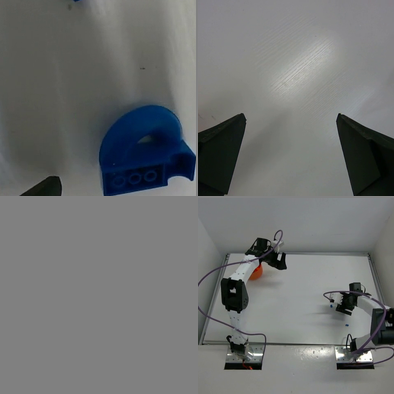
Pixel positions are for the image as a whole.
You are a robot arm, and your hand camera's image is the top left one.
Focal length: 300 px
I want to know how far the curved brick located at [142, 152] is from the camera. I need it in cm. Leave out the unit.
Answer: 14.8
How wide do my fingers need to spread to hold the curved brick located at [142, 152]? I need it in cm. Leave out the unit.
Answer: 4.5
